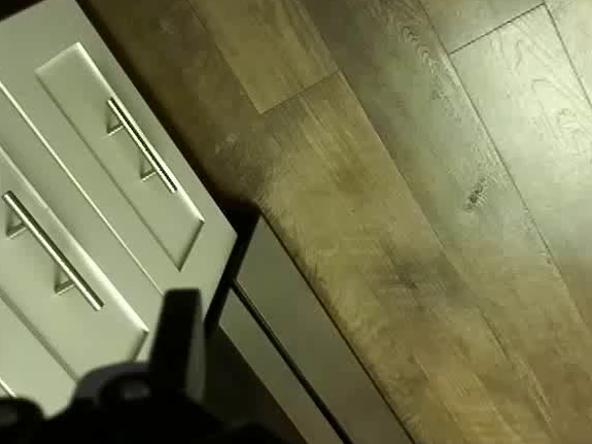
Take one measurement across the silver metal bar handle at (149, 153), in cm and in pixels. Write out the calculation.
True size ≈ 16.4 cm
Opposite edges: (110, 98), (176, 191)
Apparent size = √((176 − 110)² + (191 − 98)²) = 114 px
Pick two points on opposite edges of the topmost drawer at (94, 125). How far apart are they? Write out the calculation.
True size ≈ 45.2 cm
Opposite edges: (17, 15), (211, 292)
Apparent size = √((211 − 17)² + (292 − 15)²) = 338 px
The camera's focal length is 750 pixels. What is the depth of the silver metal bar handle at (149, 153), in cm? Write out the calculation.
Depth = focal length × true size ÷ apparent size = 750 × 16.4 ÷ 114 = 107.9 cm
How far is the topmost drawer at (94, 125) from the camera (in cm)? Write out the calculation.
Depth = focal length × true size ÷ apparent size = 750 × 45.2 ÷ 338 = 100.3 cm
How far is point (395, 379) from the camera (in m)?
1.514
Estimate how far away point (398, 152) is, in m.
1.271
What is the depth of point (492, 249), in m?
1.340
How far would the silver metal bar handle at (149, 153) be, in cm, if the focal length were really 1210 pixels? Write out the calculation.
Depth = focal length × true size ÷ apparent size = 1210 × 16.4 ÷ 114 = 174.1 cm
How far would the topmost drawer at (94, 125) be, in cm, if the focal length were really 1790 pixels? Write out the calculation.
Depth = focal length × true size ÷ apparent size = 1790 × 45.2 ÷ 338 = 239.4 cm
